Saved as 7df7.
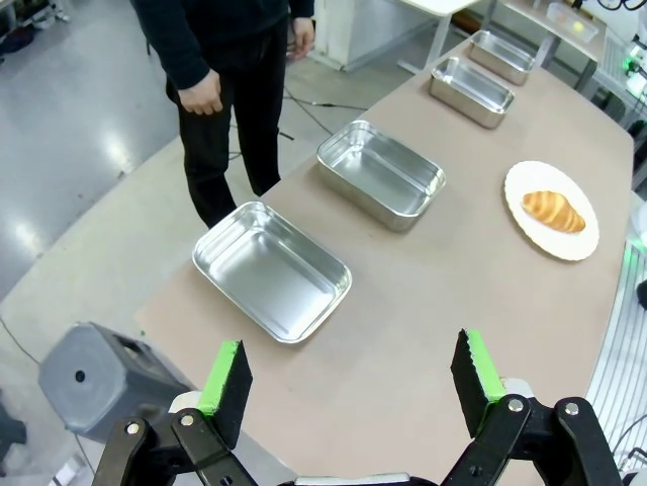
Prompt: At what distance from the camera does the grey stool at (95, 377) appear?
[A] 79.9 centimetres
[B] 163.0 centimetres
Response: [A]

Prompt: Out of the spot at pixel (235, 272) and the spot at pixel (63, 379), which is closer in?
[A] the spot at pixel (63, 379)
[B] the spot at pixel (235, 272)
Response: [B]

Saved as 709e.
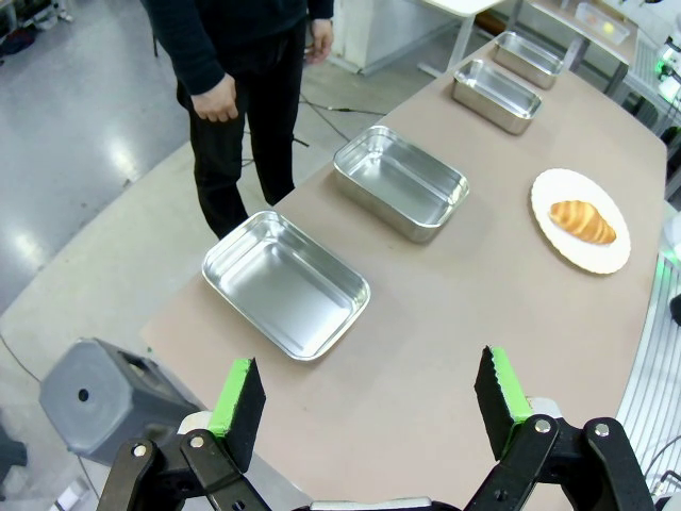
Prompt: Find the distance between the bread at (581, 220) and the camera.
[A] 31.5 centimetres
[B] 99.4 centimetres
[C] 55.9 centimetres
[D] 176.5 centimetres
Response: [C]

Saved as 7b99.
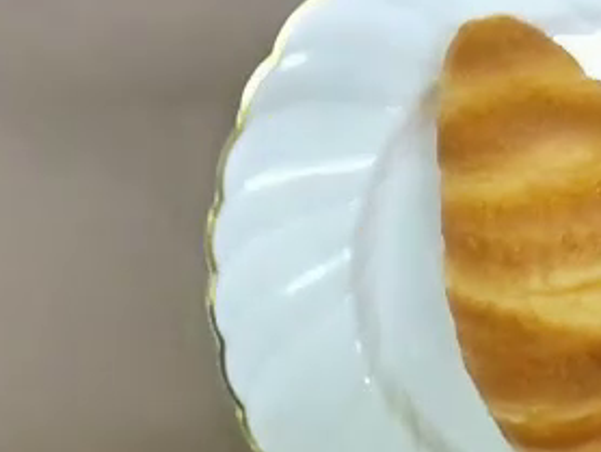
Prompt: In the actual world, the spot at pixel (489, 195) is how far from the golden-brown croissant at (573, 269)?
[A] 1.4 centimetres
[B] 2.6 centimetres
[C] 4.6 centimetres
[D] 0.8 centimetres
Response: [B]

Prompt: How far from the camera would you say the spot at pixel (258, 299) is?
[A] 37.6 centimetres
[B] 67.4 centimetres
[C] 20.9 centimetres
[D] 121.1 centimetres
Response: [C]

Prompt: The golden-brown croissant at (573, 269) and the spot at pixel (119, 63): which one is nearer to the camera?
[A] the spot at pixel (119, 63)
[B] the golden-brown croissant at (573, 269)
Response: [B]

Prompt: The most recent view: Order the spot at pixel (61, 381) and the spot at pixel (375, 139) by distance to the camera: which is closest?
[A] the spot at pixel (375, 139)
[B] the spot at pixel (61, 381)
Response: [A]

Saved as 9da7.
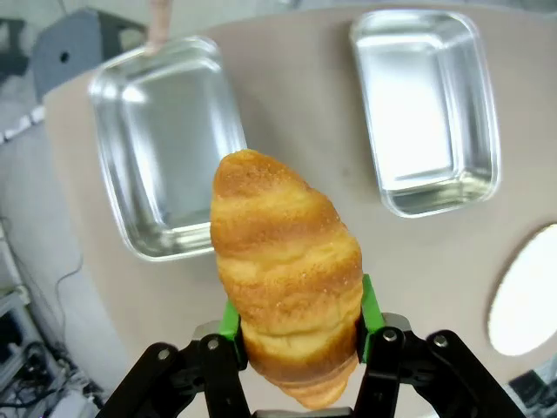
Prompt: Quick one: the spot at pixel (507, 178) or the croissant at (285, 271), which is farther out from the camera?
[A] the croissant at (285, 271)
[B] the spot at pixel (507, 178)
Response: [B]

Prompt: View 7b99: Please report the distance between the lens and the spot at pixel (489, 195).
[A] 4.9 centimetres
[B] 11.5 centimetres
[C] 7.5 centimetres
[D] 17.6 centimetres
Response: [D]

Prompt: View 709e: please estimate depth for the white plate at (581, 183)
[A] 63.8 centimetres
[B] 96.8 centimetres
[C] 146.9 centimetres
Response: [A]

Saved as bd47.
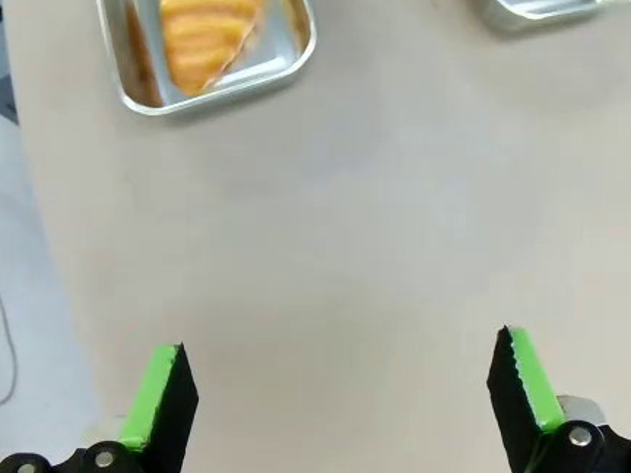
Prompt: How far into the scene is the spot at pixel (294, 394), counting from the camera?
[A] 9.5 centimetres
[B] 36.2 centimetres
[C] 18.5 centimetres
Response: [B]

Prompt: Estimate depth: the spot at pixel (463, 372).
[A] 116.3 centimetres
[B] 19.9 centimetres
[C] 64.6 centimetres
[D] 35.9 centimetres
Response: [D]

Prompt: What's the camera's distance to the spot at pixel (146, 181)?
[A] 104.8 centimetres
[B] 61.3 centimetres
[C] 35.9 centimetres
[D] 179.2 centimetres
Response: [C]

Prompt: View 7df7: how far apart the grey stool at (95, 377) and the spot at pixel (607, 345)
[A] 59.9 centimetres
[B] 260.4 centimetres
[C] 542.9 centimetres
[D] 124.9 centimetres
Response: [D]

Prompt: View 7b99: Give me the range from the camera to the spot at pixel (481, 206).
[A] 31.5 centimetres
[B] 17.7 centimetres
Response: [B]

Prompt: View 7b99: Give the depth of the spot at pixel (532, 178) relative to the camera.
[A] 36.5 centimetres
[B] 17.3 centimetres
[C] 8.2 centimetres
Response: [B]

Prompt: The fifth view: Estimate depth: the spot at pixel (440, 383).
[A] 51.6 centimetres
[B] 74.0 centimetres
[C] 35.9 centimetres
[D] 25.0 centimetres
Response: [C]

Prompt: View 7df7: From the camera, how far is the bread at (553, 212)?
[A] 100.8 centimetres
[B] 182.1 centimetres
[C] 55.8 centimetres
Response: [C]

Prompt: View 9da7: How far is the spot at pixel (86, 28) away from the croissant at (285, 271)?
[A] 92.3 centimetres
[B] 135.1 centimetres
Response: [A]

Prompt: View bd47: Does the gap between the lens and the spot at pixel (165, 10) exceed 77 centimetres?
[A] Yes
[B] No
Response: [B]

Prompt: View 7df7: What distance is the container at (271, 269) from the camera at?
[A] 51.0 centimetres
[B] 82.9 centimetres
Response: [A]

